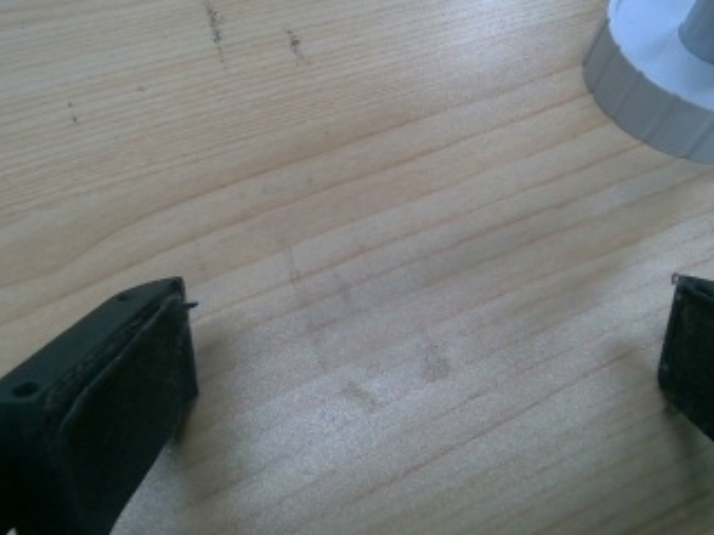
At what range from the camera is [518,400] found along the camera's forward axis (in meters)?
0.093

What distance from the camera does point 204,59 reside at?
0.139 meters

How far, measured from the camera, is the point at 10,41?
145 millimetres

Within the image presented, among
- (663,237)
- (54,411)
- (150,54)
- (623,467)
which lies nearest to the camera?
(54,411)

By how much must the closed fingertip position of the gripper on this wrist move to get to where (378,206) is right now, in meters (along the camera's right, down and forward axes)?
(-0.008, -0.022, 0.002)

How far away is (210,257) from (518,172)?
0.076 metres

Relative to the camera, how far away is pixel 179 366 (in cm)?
8.2

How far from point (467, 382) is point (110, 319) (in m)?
0.064

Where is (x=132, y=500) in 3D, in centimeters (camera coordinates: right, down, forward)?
(-4.0, 4.2, 8.8)

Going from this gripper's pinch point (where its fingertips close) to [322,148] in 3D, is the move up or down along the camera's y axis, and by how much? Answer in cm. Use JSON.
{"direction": "up", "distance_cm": 3.8}

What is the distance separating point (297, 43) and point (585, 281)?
0.336ft

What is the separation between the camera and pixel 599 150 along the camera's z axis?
120 mm

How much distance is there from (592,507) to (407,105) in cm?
10.1

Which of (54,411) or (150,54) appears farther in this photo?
(150,54)

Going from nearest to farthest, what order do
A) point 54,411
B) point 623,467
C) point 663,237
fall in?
point 54,411
point 623,467
point 663,237

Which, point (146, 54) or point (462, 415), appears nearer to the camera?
point (462, 415)

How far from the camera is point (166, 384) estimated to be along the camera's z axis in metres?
0.078

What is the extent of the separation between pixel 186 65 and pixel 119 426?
0.353 ft

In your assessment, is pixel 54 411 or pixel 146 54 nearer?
pixel 54 411

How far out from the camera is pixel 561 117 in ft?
0.410

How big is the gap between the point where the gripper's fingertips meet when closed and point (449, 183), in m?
0.029

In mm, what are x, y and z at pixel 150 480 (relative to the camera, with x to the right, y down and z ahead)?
(-38, 39, 89)

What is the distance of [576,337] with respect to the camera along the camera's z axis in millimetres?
98

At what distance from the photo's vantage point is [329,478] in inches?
3.48

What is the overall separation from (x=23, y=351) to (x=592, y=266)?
123 mm

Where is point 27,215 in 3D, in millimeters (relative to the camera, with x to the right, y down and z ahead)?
(-78, -13, 117)

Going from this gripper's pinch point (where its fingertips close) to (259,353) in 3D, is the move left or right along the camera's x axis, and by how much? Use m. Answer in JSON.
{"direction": "left", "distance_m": 0.033}
